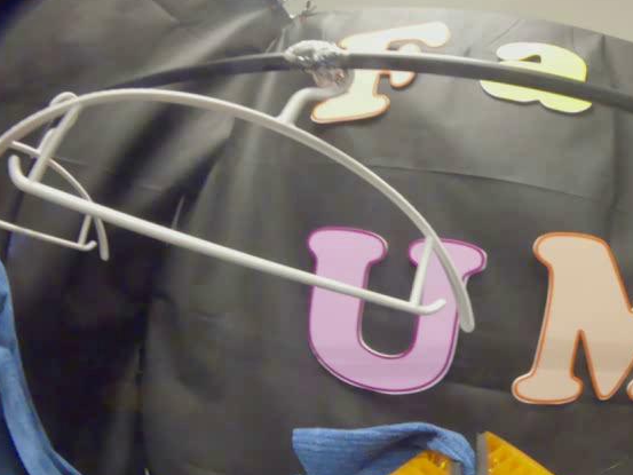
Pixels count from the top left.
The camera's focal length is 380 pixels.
From where this photo was taken, how far away is the spot at pixel (376, 99), in centimeters? No need to be exact.
About 70 centimeters

Where in the image can you see a black rail? Write "absent" for anything that's not in the picture.
(533, 76)

Distance of the spot at pixel (271, 134) relative to the spot at pixel (531, 216), in centimeters? No need to be exact.
About 54 centimeters

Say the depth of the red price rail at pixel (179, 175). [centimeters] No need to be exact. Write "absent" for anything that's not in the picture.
absent

